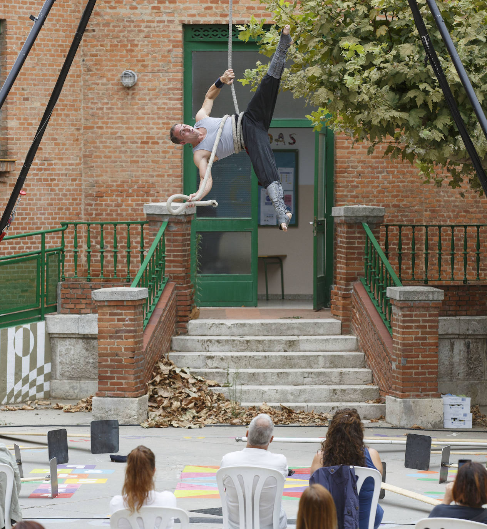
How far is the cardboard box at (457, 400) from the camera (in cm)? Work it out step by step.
Endpoints: (441, 396), (470, 397)
True size ≈ 34.1 cm
Apparent size = √((470 - 441)² + (397 - 396)²) = 29 px
Focal length ≈ 1640 px
Distance from the camera = focal length × true size / apparent size = 1640 × 34.1 / 29 = 1928.4 cm
